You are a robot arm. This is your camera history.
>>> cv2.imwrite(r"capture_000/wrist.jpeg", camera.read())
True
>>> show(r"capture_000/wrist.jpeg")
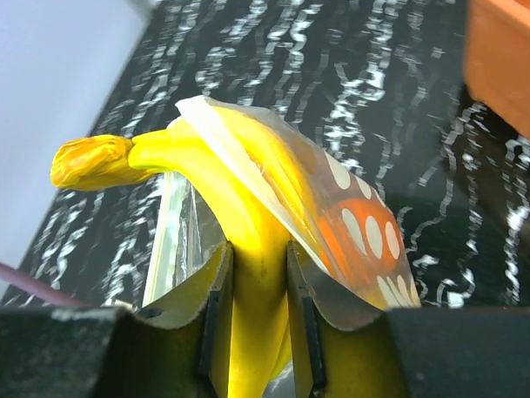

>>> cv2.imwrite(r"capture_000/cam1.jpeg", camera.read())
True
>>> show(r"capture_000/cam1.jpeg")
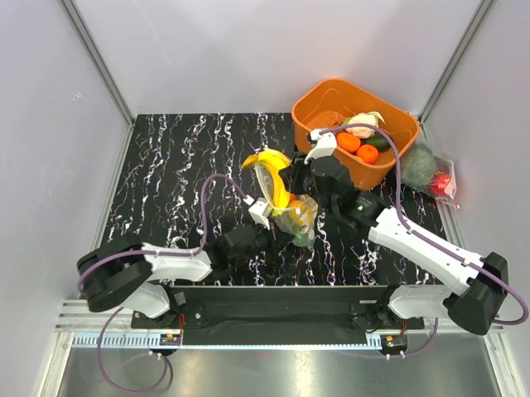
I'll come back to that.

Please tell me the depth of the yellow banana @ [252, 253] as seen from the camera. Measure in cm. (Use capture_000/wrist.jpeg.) 13.2
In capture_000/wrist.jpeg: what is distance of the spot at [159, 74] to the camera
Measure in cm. 66.2
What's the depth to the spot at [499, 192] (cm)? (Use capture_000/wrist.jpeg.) 37.0
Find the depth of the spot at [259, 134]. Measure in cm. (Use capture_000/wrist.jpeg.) 14.4
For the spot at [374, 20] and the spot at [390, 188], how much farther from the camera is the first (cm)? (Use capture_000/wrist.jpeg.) 10.3
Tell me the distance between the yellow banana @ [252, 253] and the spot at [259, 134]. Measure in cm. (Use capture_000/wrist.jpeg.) 5.0
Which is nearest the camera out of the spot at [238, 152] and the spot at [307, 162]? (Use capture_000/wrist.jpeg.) spot at [238, 152]
